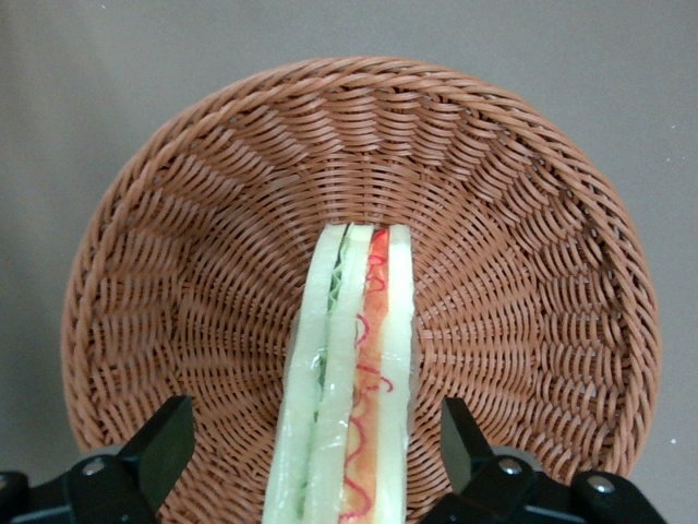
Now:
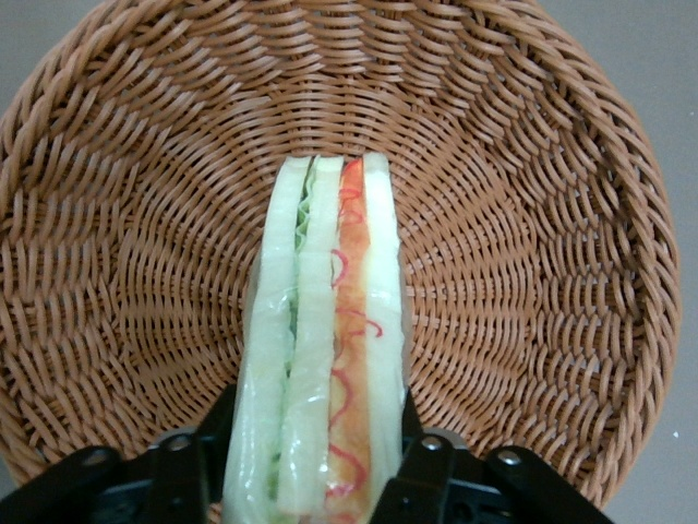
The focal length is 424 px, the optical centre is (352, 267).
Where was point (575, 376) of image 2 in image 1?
[576, 399]
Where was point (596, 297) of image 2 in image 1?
[589, 332]
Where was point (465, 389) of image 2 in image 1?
[481, 413]
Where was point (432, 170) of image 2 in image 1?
[441, 229]
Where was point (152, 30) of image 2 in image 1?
[204, 140]
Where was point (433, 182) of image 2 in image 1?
[443, 240]
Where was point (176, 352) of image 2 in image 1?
[231, 395]
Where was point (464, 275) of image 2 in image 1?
[474, 317]
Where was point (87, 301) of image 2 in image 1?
[156, 357]
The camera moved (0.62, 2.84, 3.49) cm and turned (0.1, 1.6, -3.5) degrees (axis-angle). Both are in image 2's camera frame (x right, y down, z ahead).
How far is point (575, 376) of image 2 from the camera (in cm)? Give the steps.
Match in image 1: (576, 399)
Lens distortion: small
With the camera's turn undone = (576, 399) rotated by (-0.1, -1.6, 3.5) degrees = (553, 411)
Shift in y = 411 − 376 = 35 px
Pixels from centre = 411 − 267 = 144 px
Depth = (focal length × move down − pixels from centre × move ahead) ÷ shift = (424 × 2.84 − 144 × 3.49) ÷ 35 = (1204.16 − 502.56) ÷ 35 = 701.6 ÷ 35 = 20.0 cm
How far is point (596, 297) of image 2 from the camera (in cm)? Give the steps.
Match in image 1: (589, 332)
Lens distortion: small
With the camera's turn undone = (589, 332) rotated by (-0.1, -1.6, 3.5) degrees = (569, 346)
Shift in y = 346 − 297 = 49 px
Pixels from centre = 346 − 267 = 79 px
Depth = (focal length × move down − pixels from centre × move ahead) ÷ shift = (424 × 2.84 − 79 × 3.49) ÷ 49 = (1204.16 − 275.71) ÷ 49 = 928.45 ÷ 49 = 18.9 cm
